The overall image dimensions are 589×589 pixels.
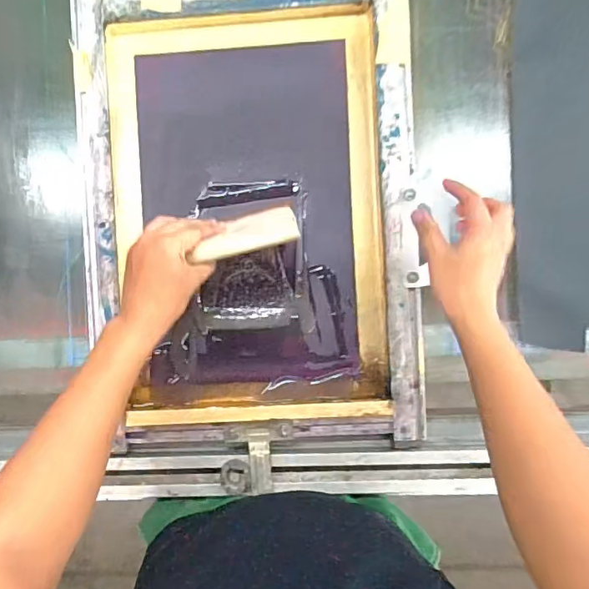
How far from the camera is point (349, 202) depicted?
64.7 cm

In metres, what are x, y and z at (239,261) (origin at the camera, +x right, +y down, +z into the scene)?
(-0.071, -0.039, 0.623)

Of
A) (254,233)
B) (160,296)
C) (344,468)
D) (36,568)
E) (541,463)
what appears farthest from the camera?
(344,468)

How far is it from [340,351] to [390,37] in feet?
1.209

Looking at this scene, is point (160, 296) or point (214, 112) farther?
point (214, 112)

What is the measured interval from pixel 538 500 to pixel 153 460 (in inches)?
16.01

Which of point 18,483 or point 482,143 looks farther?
point 482,143

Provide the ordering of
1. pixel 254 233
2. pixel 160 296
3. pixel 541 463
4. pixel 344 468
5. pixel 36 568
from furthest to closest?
pixel 344 468 > pixel 254 233 > pixel 160 296 > pixel 541 463 > pixel 36 568

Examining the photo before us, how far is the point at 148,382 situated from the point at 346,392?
246 mm

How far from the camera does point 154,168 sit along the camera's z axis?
0.625m

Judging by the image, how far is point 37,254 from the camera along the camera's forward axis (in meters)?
0.617

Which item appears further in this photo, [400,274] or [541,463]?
[400,274]

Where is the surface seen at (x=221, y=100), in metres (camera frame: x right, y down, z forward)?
(-0.096, -0.241, 0.645)

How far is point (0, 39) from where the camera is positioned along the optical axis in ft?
1.968

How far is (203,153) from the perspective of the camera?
0.640m

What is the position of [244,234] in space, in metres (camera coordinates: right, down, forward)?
(-0.054, -0.060, 0.524)

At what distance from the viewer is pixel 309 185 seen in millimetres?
638

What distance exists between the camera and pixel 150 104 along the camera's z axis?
0.625m

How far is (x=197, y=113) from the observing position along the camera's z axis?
63.9 centimetres

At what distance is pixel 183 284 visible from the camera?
49.4 cm

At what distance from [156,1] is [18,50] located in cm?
18.2

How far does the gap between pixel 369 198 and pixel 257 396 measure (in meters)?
0.278

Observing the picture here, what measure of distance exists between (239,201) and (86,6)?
0.950 ft
